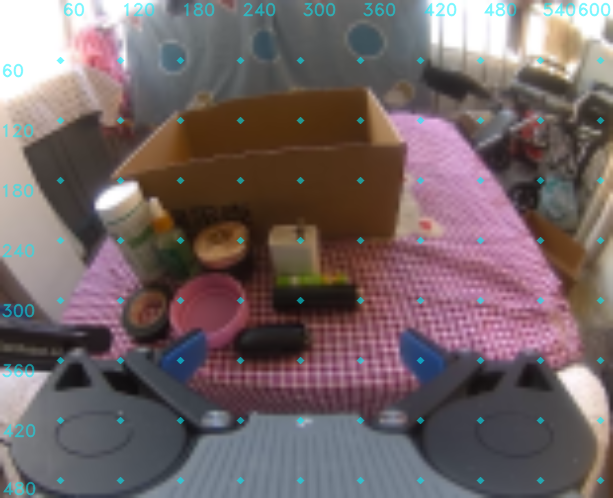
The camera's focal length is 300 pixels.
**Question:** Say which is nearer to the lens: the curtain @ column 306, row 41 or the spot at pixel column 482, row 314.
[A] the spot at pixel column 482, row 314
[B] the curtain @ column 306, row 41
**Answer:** [A]

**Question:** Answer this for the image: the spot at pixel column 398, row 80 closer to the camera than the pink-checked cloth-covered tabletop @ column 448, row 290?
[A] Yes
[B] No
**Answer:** [B]

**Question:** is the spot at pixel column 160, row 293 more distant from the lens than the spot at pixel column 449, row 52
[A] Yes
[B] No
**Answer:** [B]

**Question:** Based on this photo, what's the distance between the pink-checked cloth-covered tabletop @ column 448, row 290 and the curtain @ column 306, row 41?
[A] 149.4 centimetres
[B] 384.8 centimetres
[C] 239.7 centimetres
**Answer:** [A]

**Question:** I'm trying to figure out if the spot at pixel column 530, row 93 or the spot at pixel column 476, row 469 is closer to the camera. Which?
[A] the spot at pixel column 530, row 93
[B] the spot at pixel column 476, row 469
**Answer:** [B]

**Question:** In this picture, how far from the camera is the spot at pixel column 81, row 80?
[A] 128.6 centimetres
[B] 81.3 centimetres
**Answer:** [B]

